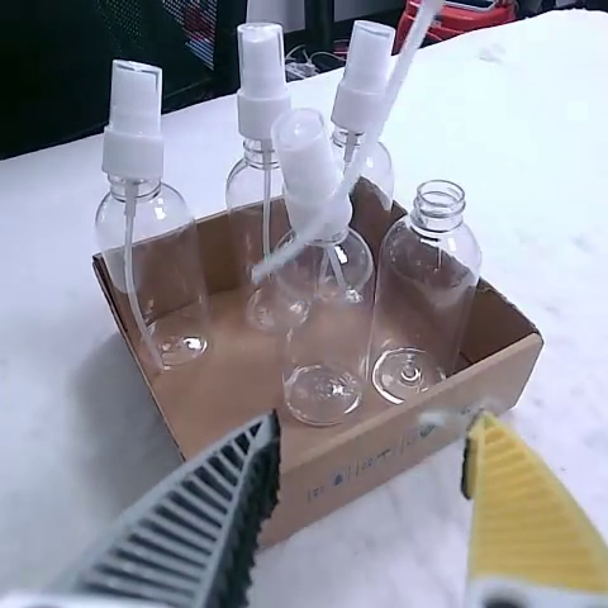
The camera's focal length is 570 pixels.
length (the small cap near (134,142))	0.044 m
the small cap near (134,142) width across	0.019 m
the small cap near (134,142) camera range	0.228 m
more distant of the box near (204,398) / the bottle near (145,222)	the box
